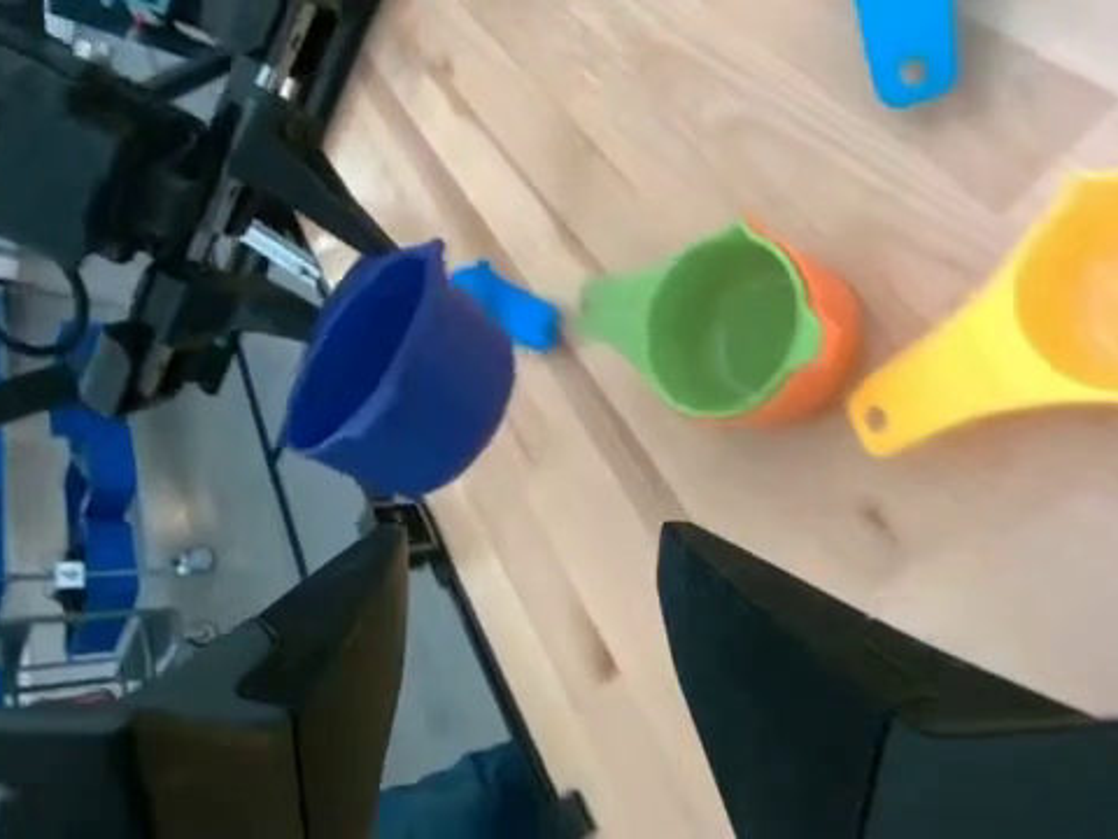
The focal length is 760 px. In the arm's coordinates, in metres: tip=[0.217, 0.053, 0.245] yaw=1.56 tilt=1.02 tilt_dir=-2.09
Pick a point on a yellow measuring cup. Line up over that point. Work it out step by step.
Yellow measuring cup: pixel (1072, 334)
Spot straight below the gripper: (1093, 510)
Gap right in the picture ≈ 0.001 m
Gap up in the picture ≈ 0.059 m
Picture right, in the arm's axes = (cos(yaw), sin(yaw)) = (cos(1.56), sin(1.56)) = (0.011, 1.000)
Picture up, in the arm's axes = (-sin(yaw), cos(yaw)) = (-1.000, 0.011)
Move = gap right × picture right + gap up × picture up = 0.001 × (0.011, 1.000) + 0.059 × (-1.000, 0.011) = (-0.059, 0.002) m
Target = tip + move = (0.217, 0.053) + (-0.059, 0.002) = (0.158, 0.055) m
Distance to move = √((-0.059)² + 0.002²) = 0.059 m
Lined up already (within 0.02 m)? 0.059 ≥ 0.02, so no
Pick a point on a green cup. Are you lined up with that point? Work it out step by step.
Green cup: pixel (711, 322)
Spot straight below the gripper: (1093, 510)
Gap right in the picture ≈ -0.136 m
Gap up in the picture ≈ 0.085 m
Picture right, in the arm's axes = (cos(yaw), sin(yaw)) = (cos(1.56), sin(1.56)) = (0.011, 1.000)
Picture up, in the arm's axes = (-sin(yaw), cos(yaw)) = (-1.000, 0.011)
Move = gap right × picture right + gap up × picture up = -0.136 × (0.011, 1.000) + 0.085 × (-1.000, 0.011) = (-0.086, -0.135) m
Target = tip + move = (0.217, 0.053) + (-0.086, -0.135) = (0.131, -0.082) m
Distance to move = √((-0.086)² + (-0.135)²) = 0.160 m
Lined up (within 0.02 m)? 0.160 ≥ 0.02, so no
